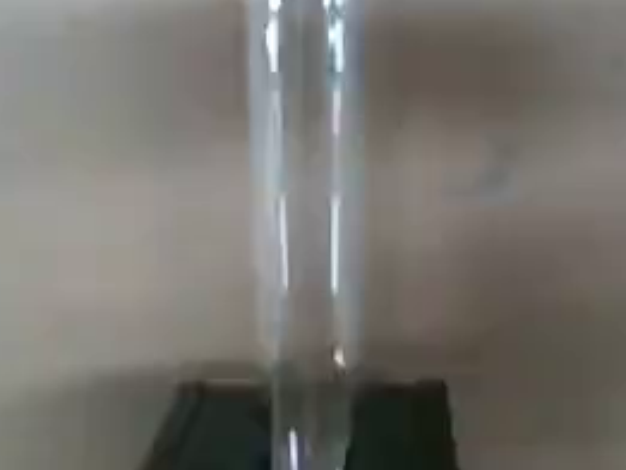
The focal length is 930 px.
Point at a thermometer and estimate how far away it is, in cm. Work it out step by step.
Pixel: (305, 248)
Edge pixels: (261, 331), (359, 330)
Span in the image = sqrt((359 - 261)^2 + (331 - 330)^2) = 98 px
Real span: about 1.9 cm
Distance from the camera = focal length * real span / span in the image = 930 * 1.9 / 98 = 18.0 cm
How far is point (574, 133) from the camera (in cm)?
17.2
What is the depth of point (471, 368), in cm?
18.0
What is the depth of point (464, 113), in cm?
17.1
